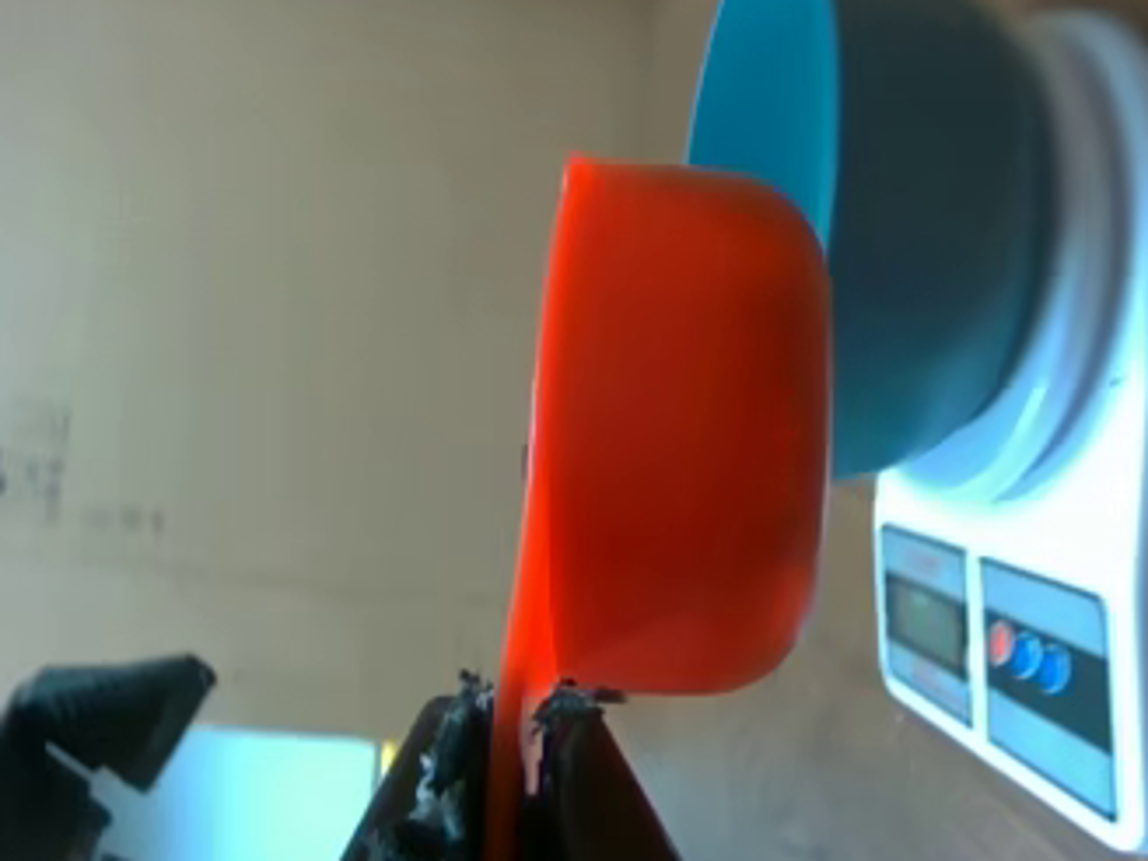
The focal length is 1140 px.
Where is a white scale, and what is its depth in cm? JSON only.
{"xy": [1034, 516], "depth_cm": 30.8}
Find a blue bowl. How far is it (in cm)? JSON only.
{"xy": [873, 103], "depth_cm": 25.5}
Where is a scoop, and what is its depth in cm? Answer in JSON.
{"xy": [677, 456], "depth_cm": 10.4}
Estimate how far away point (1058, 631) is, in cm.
29.6
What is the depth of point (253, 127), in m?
1.11
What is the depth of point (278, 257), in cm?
113.2
